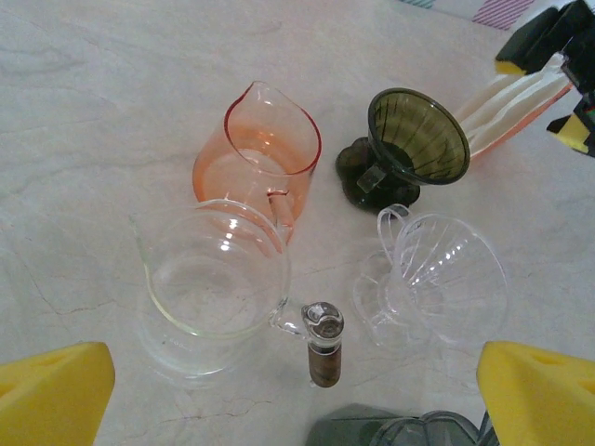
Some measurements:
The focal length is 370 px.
[request] Suppose the wooden-tipped handle at <323, 353> slid a tiny bit left within the picture. Would its on-screen distance from the dark green dripper at <416, 139> grow?
Options: no | yes
[reply] yes
[request] Looking through the camera, which side of the wooden-tipped handle at <323, 353> does the dark green dripper at <416, 139> sit on, right or left?
Options: right | left
[reply] right
[request] To bring the camera into contact with one of the wooden-tipped handle at <323, 353> or the dark green dripper at <416, 139>, which needs more travel?
Options: the wooden-tipped handle | the dark green dripper
[reply] the dark green dripper
